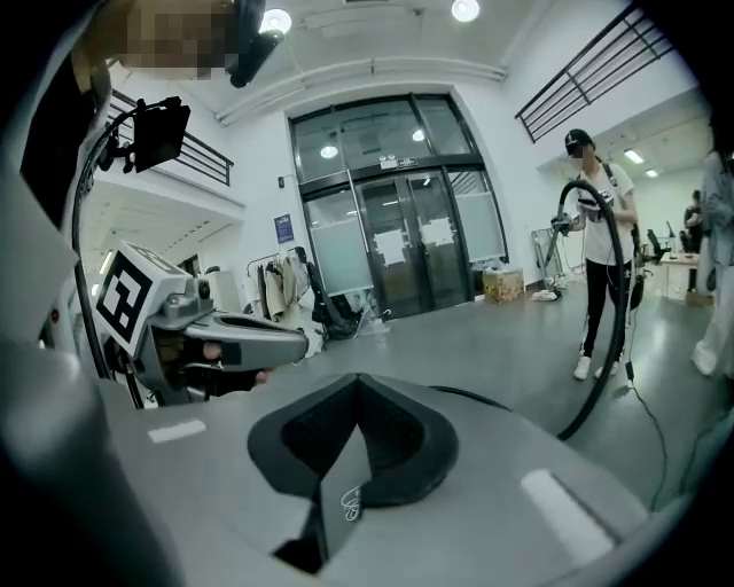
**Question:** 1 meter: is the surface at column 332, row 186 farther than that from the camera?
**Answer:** Yes

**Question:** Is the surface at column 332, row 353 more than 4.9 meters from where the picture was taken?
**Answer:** No

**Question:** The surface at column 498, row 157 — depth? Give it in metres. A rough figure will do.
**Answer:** 2.1 meters

